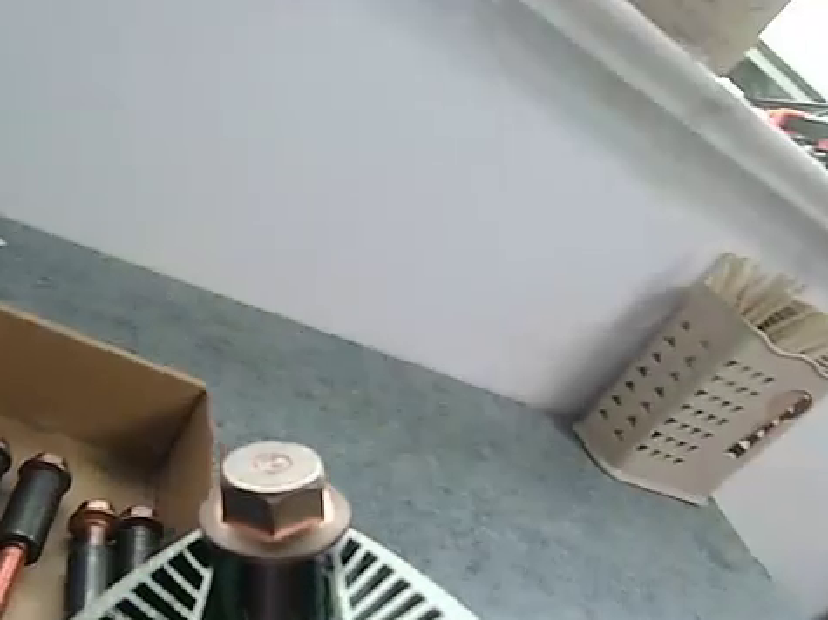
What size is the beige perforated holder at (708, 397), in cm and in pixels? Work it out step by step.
True size ≈ 15.3 cm
Edge pixels: (639, 485), (764, 337)
Size in the image = √((764 - 639)² + (485 - 337)²) = 194 px
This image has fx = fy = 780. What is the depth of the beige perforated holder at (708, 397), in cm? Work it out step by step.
Distance = focal length · true size / size in the image = 780 · 15.3 / 194 = 61.5 cm
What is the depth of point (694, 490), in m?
0.69
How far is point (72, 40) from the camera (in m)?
0.40
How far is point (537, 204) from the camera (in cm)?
54.1
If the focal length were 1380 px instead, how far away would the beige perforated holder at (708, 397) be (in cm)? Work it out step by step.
Distance = focal length · true size / size in the image = 1380 · 15.3 / 194 = 108.8 cm
